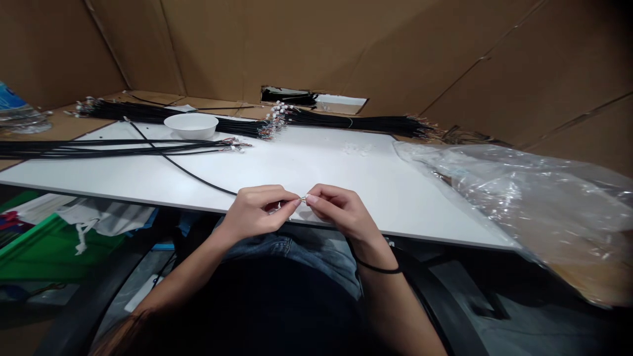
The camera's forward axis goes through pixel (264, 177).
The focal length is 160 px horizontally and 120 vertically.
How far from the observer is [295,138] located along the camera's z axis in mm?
444

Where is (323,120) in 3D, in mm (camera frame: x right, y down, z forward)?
(191, -243, 502)

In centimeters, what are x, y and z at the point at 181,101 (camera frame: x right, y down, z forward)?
(-29.3, -35.5, 55.4)

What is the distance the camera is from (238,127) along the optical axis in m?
0.410

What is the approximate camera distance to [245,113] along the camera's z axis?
54.4 cm

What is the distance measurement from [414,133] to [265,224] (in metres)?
0.659

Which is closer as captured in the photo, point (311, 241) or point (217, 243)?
point (217, 243)

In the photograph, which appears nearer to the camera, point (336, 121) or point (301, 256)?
point (301, 256)

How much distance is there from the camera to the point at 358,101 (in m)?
0.959

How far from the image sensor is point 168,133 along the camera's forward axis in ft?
1.290

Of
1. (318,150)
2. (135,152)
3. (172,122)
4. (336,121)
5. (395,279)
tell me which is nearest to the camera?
(395,279)

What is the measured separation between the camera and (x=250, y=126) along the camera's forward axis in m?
0.416

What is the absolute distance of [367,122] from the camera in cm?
51.8

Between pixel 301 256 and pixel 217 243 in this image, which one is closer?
pixel 217 243

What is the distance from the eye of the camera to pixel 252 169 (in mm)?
310

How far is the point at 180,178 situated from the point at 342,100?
3.495 feet

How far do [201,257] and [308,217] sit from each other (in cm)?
16.2

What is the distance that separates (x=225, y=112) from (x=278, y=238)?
0.524m

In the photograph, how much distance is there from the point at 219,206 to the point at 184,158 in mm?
163

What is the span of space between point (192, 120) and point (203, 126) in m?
0.033

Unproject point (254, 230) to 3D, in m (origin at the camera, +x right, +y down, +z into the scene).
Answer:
(-0.011, 0.082, 0.183)

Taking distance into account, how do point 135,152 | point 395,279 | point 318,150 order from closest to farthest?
point 395,279 → point 135,152 → point 318,150

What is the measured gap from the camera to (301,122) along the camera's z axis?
507 mm
